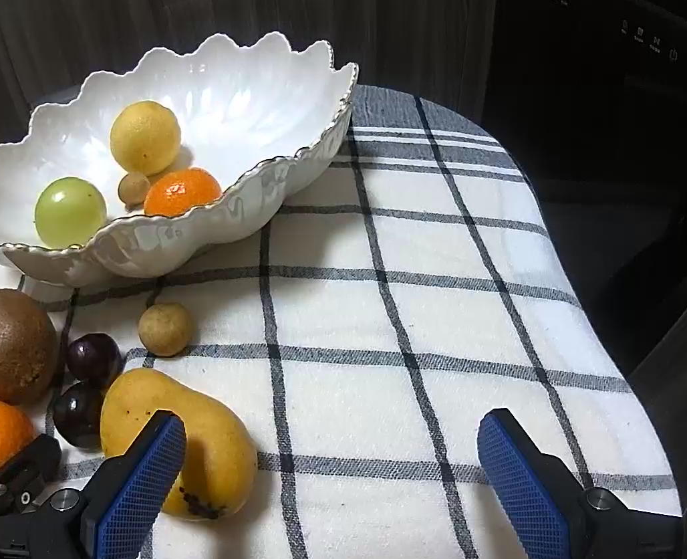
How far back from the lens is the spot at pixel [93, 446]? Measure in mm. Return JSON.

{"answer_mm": 147}

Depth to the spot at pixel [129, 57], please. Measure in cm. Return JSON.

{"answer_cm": 65.2}

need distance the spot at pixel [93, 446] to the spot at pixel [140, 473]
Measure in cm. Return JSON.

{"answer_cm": 9.9}

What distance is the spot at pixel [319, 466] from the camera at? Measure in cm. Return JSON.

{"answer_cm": 14.9}

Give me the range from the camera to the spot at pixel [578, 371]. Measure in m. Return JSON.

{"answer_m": 0.171}

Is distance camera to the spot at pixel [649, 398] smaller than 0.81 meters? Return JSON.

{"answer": true}

